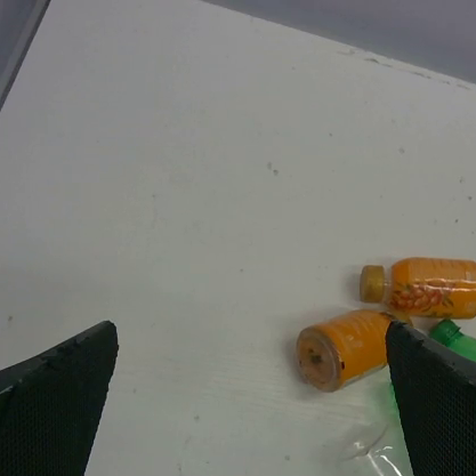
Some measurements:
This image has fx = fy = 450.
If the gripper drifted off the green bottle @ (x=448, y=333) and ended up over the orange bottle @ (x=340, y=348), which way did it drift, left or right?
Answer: left
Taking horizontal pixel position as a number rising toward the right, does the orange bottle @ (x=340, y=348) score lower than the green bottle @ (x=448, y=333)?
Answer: yes
